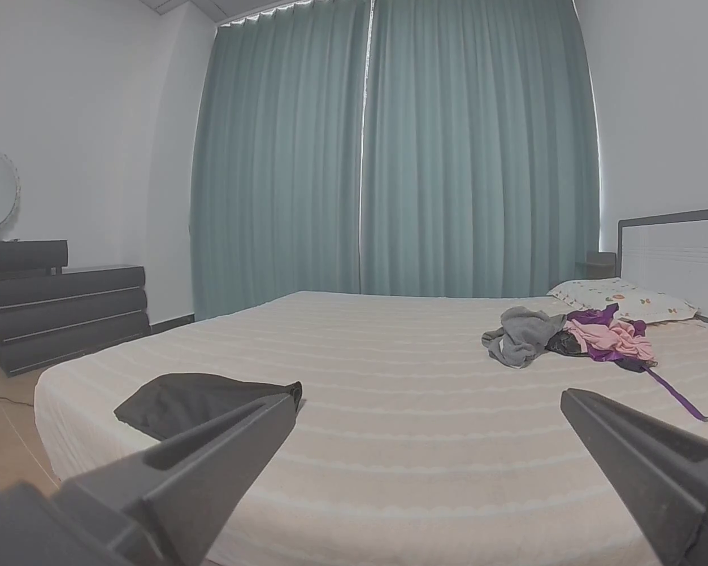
Okay, the point at (497,122) versus the point at (283,195): which one's closer to the camera?
(A) the point at (283,195)
(B) the point at (497,122)
B
Camera-to-point at (190,71) range?
(A) 2.18 m
(B) 4.22 m
A
Would the point at (463,401) be farther from the viewpoint than the point at (460,296)?
(A) Yes
(B) No
B
